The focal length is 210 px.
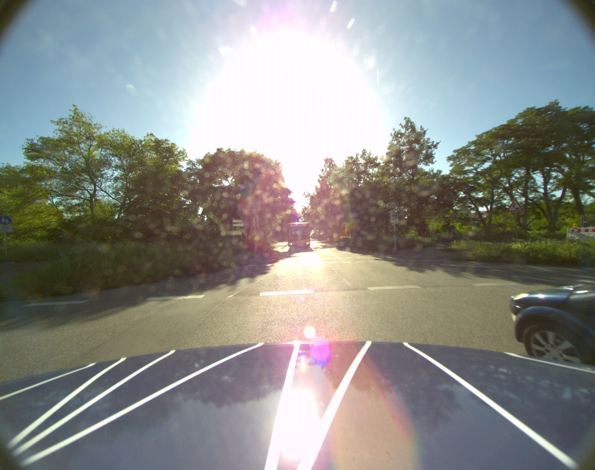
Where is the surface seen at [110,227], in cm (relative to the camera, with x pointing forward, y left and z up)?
(1638, 1477, 75)

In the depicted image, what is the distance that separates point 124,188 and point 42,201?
667 centimetres

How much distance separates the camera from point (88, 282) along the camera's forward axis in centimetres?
689

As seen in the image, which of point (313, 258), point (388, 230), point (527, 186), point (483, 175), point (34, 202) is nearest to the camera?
point (313, 258)

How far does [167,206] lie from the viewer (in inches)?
782

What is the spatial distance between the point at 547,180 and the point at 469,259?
3105 centimetres

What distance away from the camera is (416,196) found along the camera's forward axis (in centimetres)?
2676

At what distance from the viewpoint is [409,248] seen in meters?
16.3

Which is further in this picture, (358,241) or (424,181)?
(424,181)

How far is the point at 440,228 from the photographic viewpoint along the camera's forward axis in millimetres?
35294

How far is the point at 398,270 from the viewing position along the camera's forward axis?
343 inches

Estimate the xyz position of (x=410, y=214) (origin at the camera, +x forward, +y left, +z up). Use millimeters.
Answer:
(39356, -21053, 4206)

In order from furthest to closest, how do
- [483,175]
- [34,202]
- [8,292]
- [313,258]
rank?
1. [483,175]
2. [34,202]
3. [313,258]
4. [8,292]

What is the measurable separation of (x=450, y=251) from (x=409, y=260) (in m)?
3.64

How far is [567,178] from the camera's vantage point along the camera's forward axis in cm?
2547

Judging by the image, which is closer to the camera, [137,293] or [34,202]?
[137,293]

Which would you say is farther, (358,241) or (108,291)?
(358,241)

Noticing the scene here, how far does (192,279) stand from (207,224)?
1227 cm

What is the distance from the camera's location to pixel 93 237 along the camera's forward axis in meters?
18.0

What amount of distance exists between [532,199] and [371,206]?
1012 inches

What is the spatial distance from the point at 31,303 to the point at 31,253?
11062 mm

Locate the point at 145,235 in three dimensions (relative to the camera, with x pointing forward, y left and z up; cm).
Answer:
(1833, 1342, 13)

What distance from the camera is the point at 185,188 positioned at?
1831 centimetres
